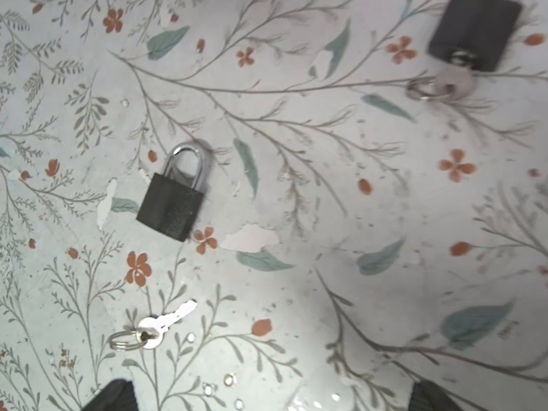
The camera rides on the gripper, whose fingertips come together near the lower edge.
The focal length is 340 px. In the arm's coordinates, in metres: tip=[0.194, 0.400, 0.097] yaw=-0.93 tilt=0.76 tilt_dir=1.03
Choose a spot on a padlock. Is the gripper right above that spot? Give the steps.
Padlock: at (173, 198)
Where the gripper would land: (323, 353)
Offset right in the picture ≈ -0.077 m
Offset up in the picture ≈ 0.074 m
Picture right, in the arm's axes = (cos(yaw), sin(yaw)) = (cos(-0.93), sin(-0.93)) = (0.598, -0.802)
Picture up, in the arm's axes = (-sin(yaw), cos(yaw)) = (0.802, 0.598)
Move = offset right · picture right + offset up · picture up = -0.077 · (0.598, -0.802) + 0.074 · (0.802, 0.598) = (0.013, 0.106) m
New position = tip + move = (0.194, 0.400) + (0.013, 0.106) = (0.207, 0.506) m
Length of the move = √(0.013² + 0.106²) = 0.107 m
Lined up (within 0.02 m)? 0.107 ≥ 0.02, so no
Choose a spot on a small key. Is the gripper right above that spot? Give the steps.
Small key: at (153, 327)
Where the gripper would land: (323, 353)
Offset right in the picture ≈ -0.095 m
Offset up in the picture ≈ 0.008 m
Picture right, in the arm's axes = (cos(yaw), sin(yaw)) = (cos(-0.93), sin(-0.93)) = (0.598, -0.802)
Picture up, in the arm's axes = (-sin(yaw), cos(yaw)) = (0.802, 0.598)
Move = offset right · picture right + offset up · picture up = -0.095 · (0.598, -0.802) + 0.008 · (0.802, 0.598) = (-0.050, 0.081) m
New position = tip + move = (0.194, 0.400) + (-0.050, 0.081) = (0.144, 0.481) m
Length of the move = √((-0.050)² + 0.081²) = 0.095 m
Lined up (within 0.02 m)? 0.095 ≥ 0.02, so no
